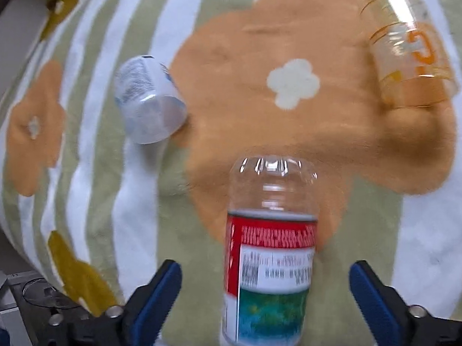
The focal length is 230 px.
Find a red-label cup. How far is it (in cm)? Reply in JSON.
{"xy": [269, 256], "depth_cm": 12.5}
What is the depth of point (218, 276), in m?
0.199
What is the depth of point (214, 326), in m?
0.199
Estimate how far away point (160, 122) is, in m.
0.185
